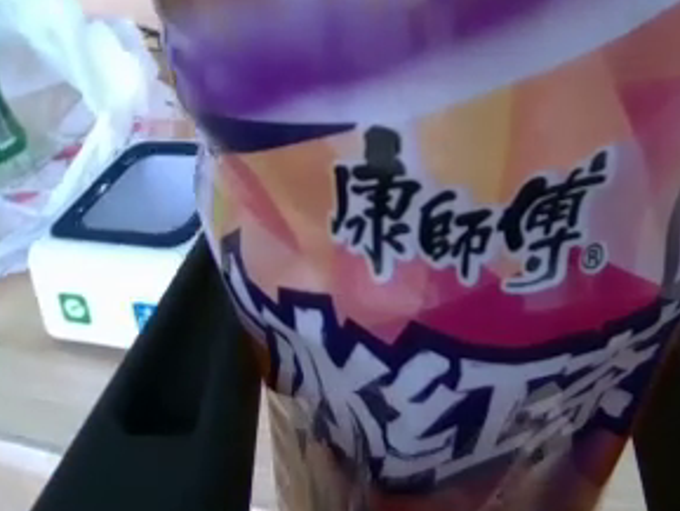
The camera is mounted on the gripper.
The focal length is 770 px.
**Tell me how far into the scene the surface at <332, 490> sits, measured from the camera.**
3.8 inches.

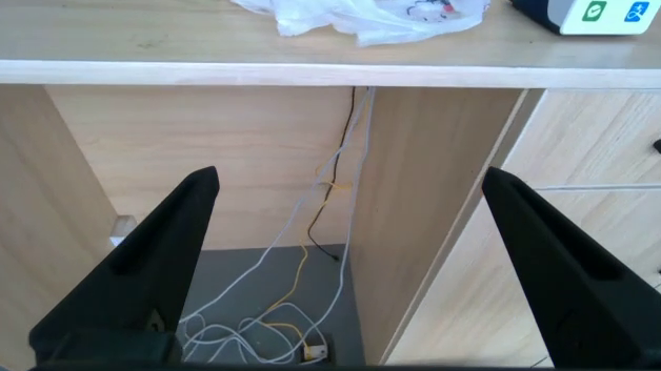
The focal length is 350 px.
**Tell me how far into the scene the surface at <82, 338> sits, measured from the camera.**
2.4 inches.

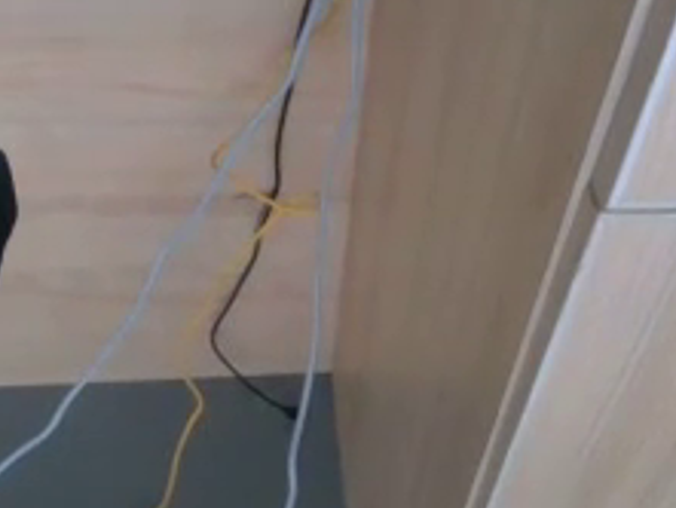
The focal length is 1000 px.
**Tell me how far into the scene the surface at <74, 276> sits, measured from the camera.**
42.3 inches.

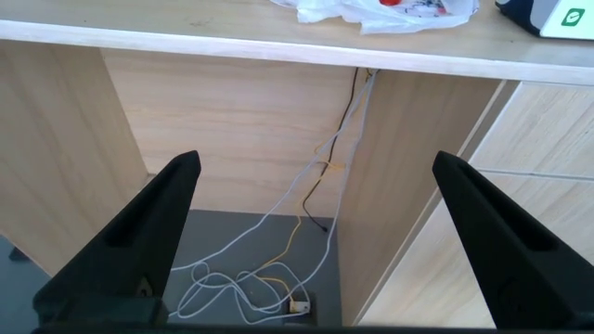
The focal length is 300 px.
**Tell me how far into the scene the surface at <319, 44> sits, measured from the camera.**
11.6 inches.

